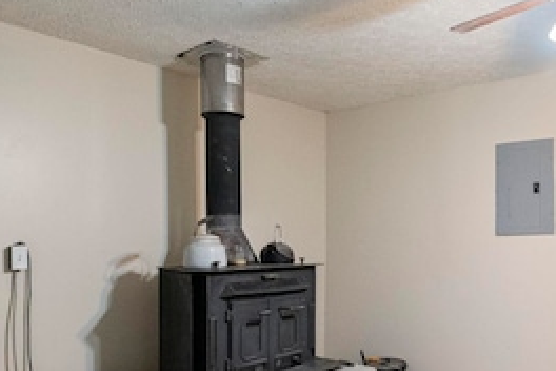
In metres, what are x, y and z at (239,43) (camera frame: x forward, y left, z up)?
(3.04, 0.18, 0.73)

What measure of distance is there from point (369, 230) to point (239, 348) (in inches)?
67.6

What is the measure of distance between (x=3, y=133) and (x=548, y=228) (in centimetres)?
302

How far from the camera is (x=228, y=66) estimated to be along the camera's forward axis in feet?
10.2

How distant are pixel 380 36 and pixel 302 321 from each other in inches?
62.3

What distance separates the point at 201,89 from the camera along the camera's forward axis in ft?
10.8

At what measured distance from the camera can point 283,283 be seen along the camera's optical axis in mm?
3009

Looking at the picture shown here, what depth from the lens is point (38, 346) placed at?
9.45 feet

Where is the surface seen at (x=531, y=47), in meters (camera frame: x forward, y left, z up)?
(2.89, -1.37, 0.73)

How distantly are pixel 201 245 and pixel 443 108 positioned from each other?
198 cm

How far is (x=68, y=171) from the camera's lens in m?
3.06

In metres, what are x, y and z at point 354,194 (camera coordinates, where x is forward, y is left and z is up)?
(4.27, -0.62, -0.09)

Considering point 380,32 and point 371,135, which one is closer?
point 380,32

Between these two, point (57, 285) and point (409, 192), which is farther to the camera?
point (409, 192)

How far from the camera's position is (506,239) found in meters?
3.42

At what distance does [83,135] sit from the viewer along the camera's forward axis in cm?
313

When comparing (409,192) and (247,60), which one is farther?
(409,192)

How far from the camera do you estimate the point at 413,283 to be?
12.7 feet

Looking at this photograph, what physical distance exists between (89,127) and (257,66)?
101cm

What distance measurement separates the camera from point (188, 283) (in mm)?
2786

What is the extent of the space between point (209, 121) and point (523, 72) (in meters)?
1.92

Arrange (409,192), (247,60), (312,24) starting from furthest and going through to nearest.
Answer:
(409,192) → (247,60) → (312,24)

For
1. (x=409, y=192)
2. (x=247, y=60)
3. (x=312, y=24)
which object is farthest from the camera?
(x=409, y=192)
